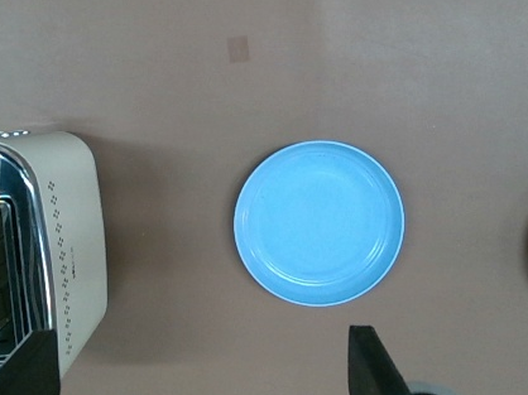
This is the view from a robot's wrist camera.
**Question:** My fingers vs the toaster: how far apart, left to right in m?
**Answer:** 0.178 metres left

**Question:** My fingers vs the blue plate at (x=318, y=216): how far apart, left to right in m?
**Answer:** 0.107 metres right

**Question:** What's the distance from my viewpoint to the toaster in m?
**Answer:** approx. 0.412 metres

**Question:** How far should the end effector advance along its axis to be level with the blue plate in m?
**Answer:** approx. 0.419 metres

